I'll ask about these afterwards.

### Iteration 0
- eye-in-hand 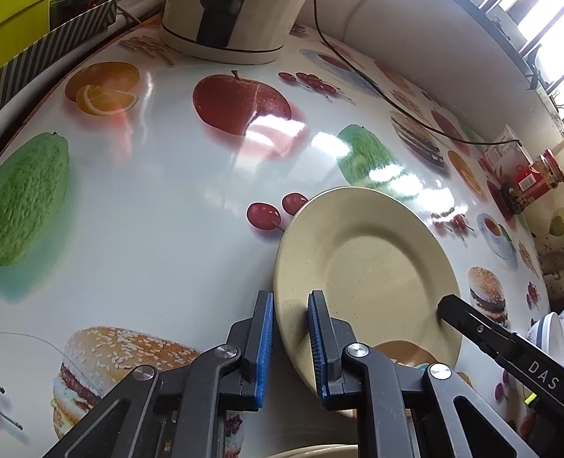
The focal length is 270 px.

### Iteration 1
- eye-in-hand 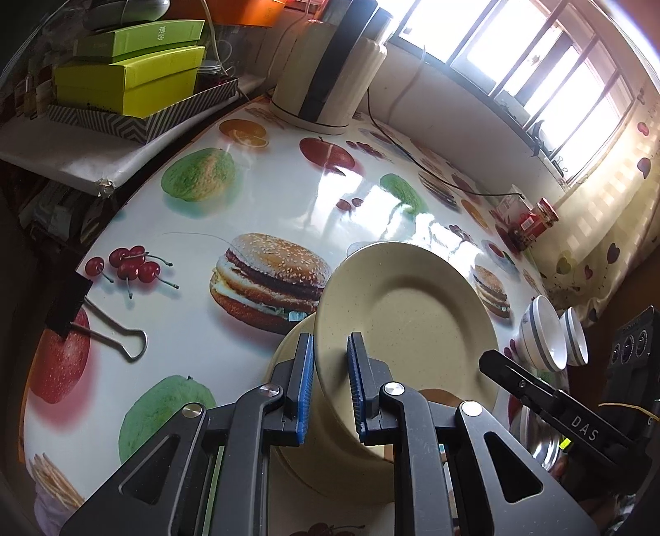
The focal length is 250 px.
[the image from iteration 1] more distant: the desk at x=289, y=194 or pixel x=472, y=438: the desk at x=289, y=194
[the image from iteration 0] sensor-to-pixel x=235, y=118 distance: 188 millimeters
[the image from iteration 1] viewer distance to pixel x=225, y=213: 207 millimeters
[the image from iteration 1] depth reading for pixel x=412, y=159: 453 millimeters
